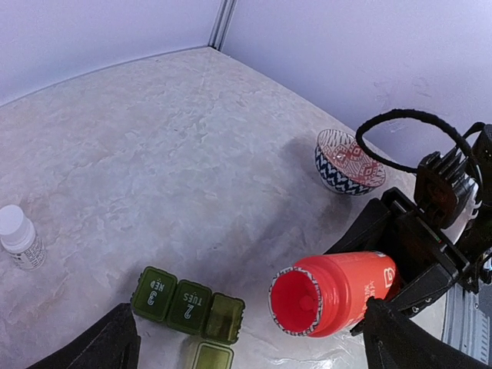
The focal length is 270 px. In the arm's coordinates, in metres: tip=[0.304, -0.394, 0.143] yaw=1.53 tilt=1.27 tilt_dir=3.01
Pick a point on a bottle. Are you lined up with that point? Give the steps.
Bottle: pixel (318, 296)
Spot straight below the gripper: (203, 361)
Offset right in the picture ≈ 0.043 m
Offset up in the picture ≈ 0.021 m
Picture right, in the arm's axes = (cos(yaw), sin(yaw)) = (cos(1.53), sin(1.53)) = (0.041, 0.999)
Picture up, in the arm's axes = (-sin(yaw), cos(yaw)) = (-0.999, 0.041)
Move = offset right * picture right + offset up * picture up = 0.043 * (0.041, 0.999) + 0.021 * (-0.999, 0.041) = (-0.019, 0.044) m
New position = tip + move = (0.304, -0.394) + (-0.019, 0.044) = (0.285, -0.350) m
Distance to move = sqrt((-0.019)^2 + 0.044^2) = 0.048 m
Lined up (within 0.02 m)? 0.048 >= 0.02, so no
